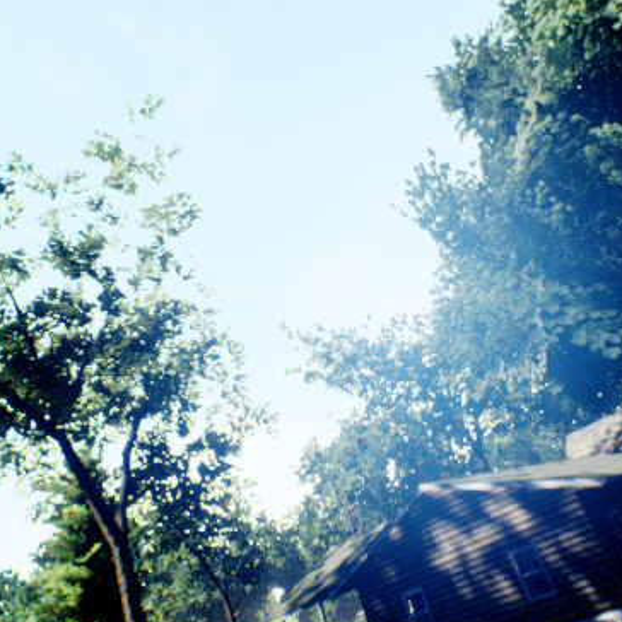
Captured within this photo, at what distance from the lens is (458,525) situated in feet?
66.0

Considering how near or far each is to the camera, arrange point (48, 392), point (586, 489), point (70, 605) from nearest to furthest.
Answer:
point (586, 489), point (48, 392), point (70, 605)

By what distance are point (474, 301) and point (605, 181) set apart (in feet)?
27.8

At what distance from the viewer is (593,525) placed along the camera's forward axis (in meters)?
17.0

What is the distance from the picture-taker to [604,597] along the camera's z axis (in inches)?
645

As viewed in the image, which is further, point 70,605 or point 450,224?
point 70,605

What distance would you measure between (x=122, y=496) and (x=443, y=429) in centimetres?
3242

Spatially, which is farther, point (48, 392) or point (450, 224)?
point (48, 392)

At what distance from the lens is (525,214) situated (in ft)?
56.3

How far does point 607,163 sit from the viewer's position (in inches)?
630

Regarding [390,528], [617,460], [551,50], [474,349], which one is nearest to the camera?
[551,50]

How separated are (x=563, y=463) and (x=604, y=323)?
10096mm

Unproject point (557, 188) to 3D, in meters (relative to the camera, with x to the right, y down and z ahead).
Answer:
(9.00, -4.43, 18.68)

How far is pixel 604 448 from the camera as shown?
52.7 m

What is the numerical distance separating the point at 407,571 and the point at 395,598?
1.21 m

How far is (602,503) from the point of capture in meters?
18.5

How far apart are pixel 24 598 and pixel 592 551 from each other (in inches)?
3114

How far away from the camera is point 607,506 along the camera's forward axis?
736 inches

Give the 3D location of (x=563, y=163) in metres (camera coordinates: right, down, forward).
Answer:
(8.58, -5.00, 17.37)

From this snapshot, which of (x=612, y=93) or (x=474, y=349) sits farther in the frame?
(x=474, y=349)

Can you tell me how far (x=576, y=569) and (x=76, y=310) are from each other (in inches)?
750

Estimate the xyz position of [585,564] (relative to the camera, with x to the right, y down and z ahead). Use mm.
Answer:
(8786, 8004, 16861)

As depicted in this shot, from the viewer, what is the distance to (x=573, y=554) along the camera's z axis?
17161 millimetres
